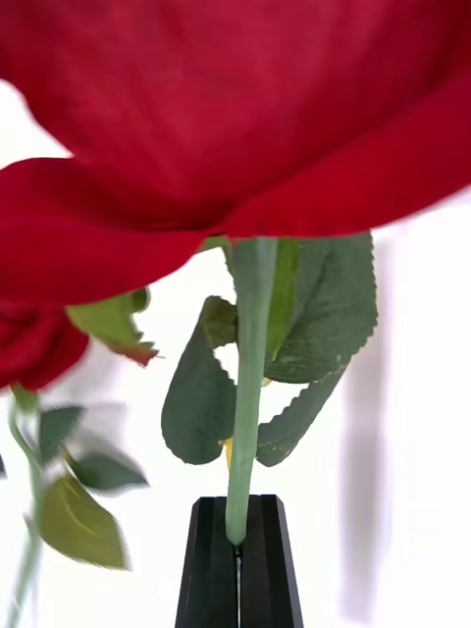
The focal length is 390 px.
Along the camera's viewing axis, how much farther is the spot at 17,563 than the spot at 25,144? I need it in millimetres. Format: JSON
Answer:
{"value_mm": 67}
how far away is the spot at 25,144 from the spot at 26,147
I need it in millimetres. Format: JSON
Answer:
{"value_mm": 2}
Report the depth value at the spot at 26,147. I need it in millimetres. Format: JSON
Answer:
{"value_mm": 219}
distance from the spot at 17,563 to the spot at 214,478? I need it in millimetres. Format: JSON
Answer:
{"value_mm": 167}
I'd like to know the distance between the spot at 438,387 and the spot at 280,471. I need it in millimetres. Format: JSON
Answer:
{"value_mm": 117}
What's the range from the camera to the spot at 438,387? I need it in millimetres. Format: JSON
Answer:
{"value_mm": 244}
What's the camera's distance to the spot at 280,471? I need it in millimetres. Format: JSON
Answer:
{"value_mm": 262}
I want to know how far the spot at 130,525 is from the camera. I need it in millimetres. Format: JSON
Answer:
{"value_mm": 276}
